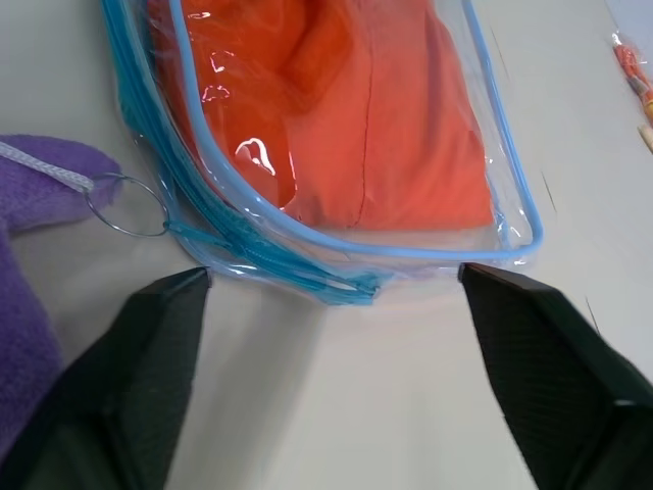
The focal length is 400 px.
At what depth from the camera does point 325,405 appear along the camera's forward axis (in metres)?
0.148

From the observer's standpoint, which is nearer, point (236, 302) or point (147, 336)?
point (147, 336)

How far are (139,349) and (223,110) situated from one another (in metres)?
0.080

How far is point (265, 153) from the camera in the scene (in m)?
0.124

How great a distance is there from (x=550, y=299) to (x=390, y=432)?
107mm

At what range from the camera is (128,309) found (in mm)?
71

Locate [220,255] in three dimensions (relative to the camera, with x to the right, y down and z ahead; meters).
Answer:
(-0.032, 0.004, 0.133)

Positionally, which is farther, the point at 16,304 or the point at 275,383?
the point at 275,383

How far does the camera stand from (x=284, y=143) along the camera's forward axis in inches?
5.05

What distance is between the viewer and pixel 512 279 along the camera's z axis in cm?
8.2

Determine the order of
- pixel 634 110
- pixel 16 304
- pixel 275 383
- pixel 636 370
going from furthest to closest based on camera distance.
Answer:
pixel 634 110 → pixel 275 383 → pixel 16 304 → pixel 636 370

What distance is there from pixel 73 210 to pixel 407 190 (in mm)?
116

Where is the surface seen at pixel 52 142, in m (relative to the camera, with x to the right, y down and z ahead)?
(-0.072, -0.027, 0.108)

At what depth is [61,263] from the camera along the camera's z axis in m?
0.113

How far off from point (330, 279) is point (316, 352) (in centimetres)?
3.0

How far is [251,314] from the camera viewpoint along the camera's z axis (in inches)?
5.67

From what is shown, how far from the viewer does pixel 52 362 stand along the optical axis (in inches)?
3.25

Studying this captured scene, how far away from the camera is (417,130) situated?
6.81 inches

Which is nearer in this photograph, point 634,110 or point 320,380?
point 320,380

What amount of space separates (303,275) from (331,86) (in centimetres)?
6.9

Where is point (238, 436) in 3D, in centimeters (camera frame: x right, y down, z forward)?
(-2.6, 6.2, 12.8)

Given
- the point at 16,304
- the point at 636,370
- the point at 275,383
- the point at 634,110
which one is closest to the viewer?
the point at 636,370

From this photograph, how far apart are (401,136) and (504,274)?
94 millimetres
